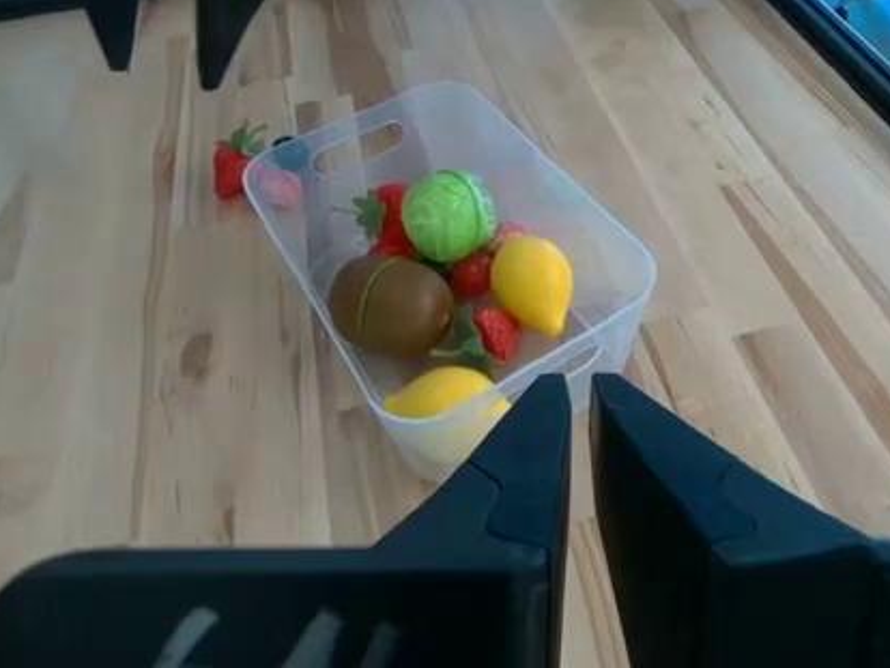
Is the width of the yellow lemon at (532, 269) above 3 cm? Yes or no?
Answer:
yes
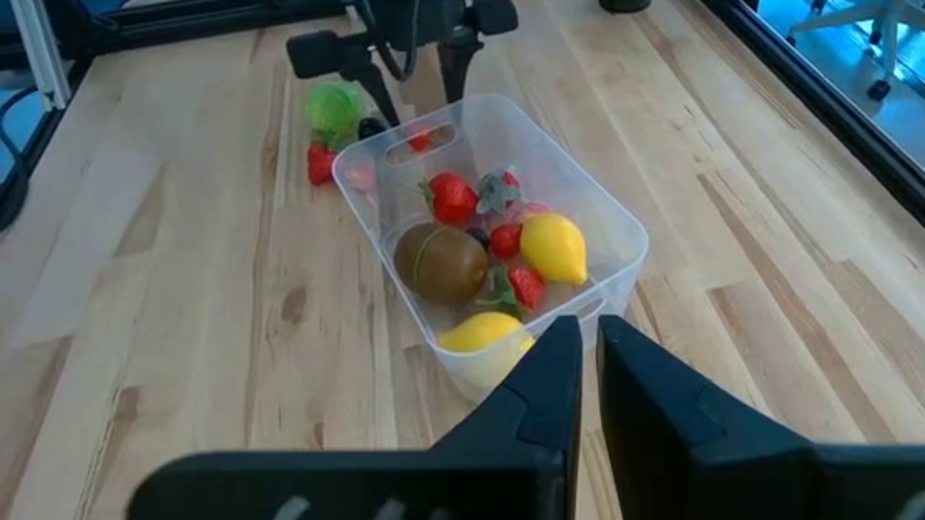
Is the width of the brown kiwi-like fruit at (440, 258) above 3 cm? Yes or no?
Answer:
yes
